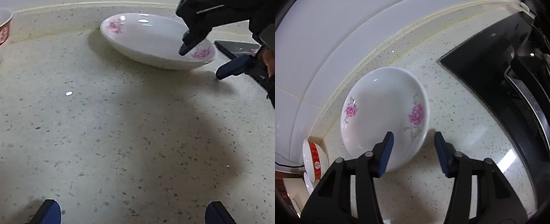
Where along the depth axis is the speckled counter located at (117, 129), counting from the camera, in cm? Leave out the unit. 16.7
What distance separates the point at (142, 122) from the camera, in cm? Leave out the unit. 17.8
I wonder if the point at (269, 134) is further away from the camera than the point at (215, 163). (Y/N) Y
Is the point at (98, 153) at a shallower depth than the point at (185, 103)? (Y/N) Y
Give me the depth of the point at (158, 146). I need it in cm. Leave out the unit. 16.2
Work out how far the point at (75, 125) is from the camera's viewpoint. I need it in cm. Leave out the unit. 16.3
